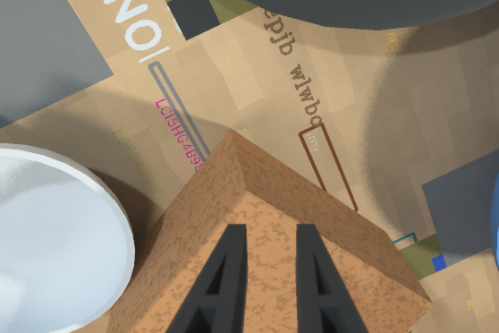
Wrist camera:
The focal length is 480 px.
Depth of the box at pixel <271, 221> from the viewer?
a) 0.036 m
b) 0.169 m
c) 0.368 m
d) 0.078 m
b
Depth of the bowl at pixel <57, 244> from the viewer?
a) 0.130 m
b) 0.587 m
c) 0.215 m
d) 0.356 m
c
Depth of the spot at pixel <482, 304> from the viewer?
a) 0.297 m
b) 0.541 m
c) 0.985 m
a
Depth of the spot at pixel <63, 158> from the viewer?
a) 0.092 m
b) 0.178 m
c) 0.659 m
d) 0.342 m
b
Side of the bowl at pixel <57, 244> with respect to the end effector: left or right?
a) left
b) right
a
